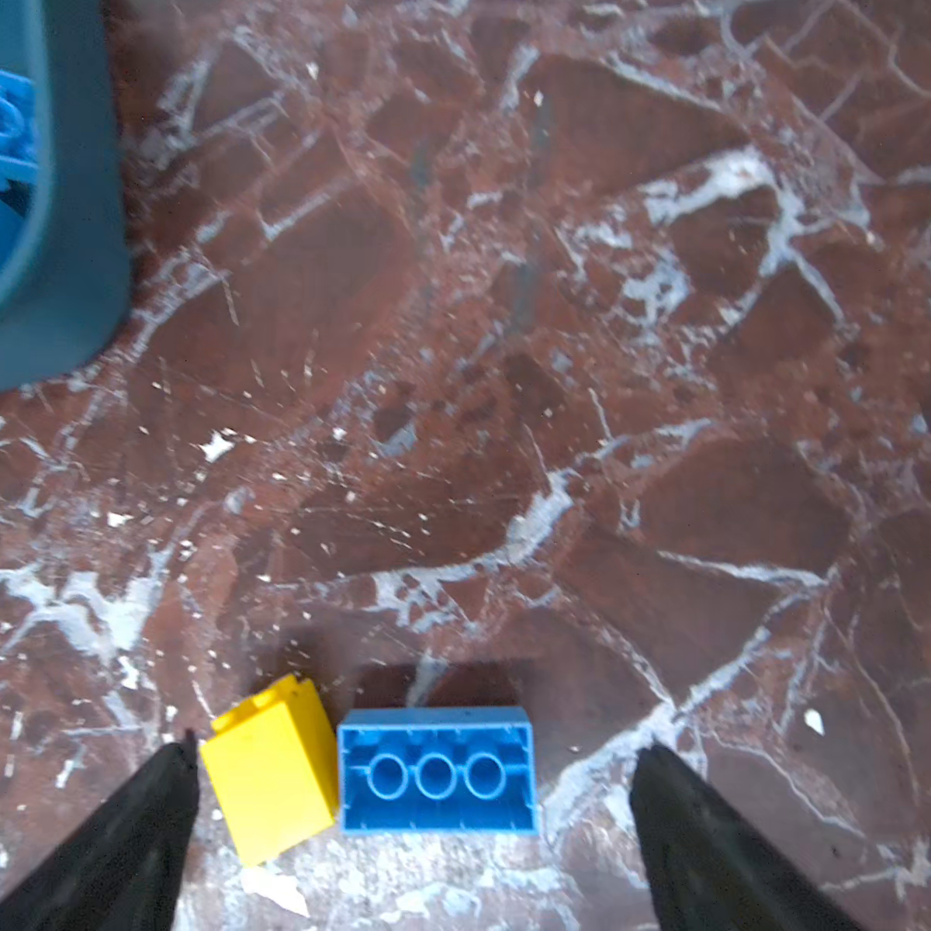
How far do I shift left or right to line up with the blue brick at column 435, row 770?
1.1 cm to the right, roughly.
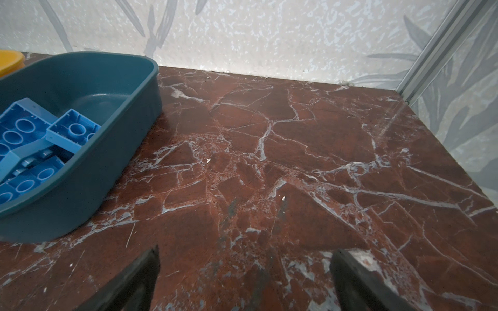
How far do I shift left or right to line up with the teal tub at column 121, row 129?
12.1 cm to the left, roughly.
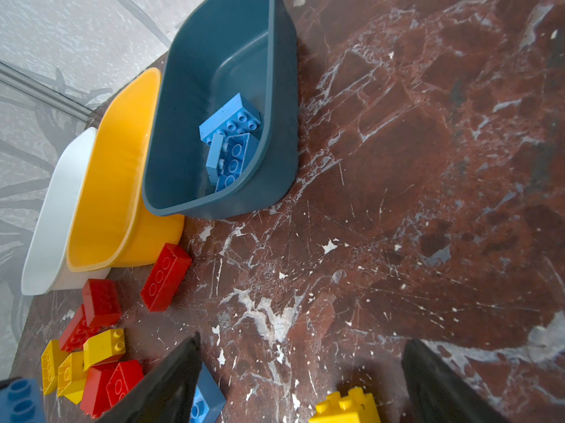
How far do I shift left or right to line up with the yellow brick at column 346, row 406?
2.9 cm to the right, roughly.
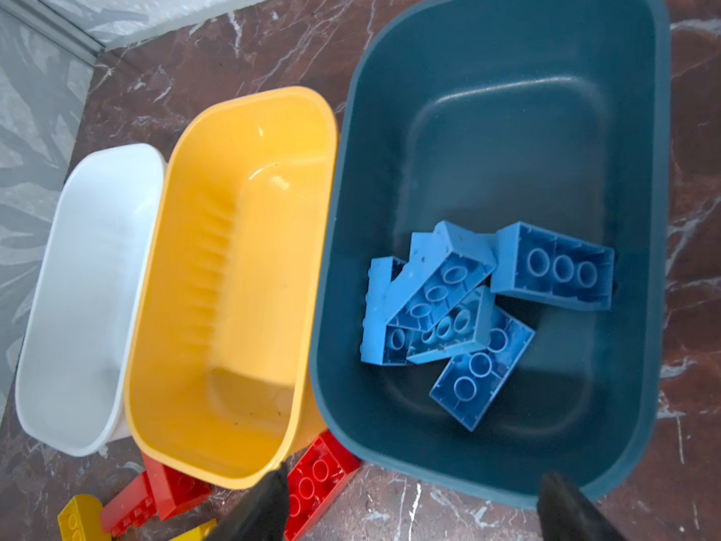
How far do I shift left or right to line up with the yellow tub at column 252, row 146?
13.0 cm to the left, roughly.
